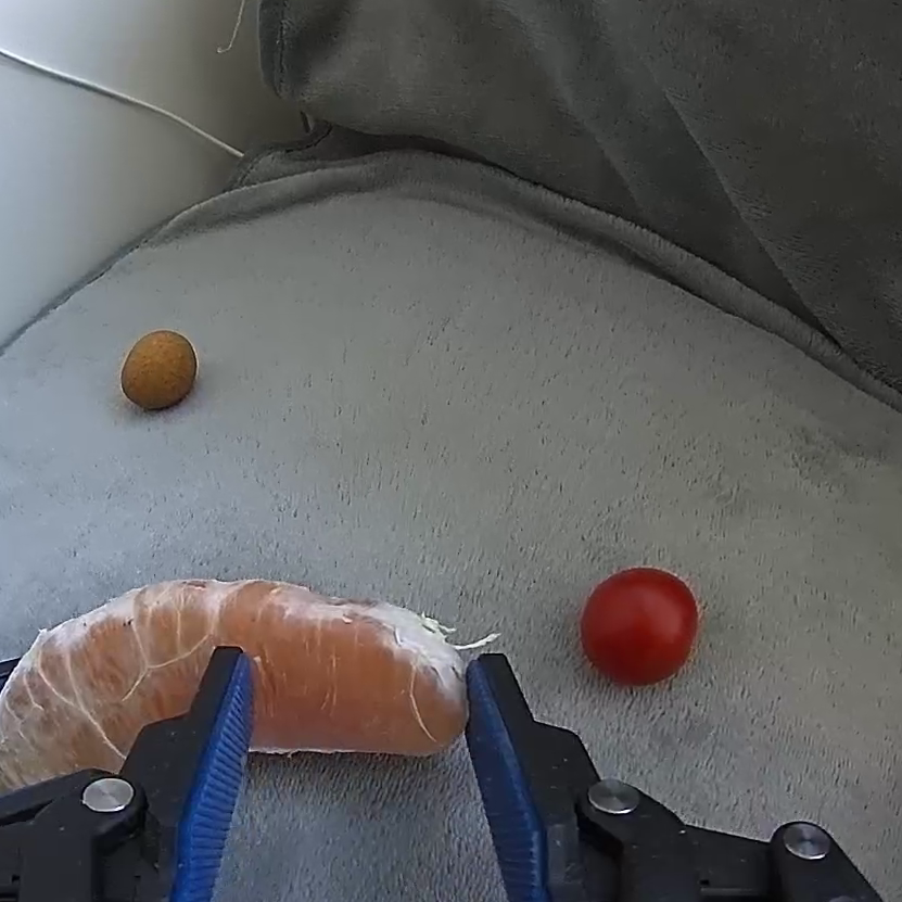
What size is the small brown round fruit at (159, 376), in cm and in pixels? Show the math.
Physical size ≈ 2.8 cm
Endpoints: (159, 330), (159, 411)
Size in the image = 411 − 330 = 81 px
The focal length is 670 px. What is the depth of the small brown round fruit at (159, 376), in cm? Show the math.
Distance from the camera = focal length × physical size / size in the image = 670 × 2.8 / 81 = 23.2 cm
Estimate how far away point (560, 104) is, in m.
0.202
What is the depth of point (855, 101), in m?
0.113
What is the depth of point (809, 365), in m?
0.173
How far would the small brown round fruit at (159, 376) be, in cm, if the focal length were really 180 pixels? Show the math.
Distance from the camera = focal length × physical size / size in the image = 180 × 2.8 / 81 = 6.2 cm
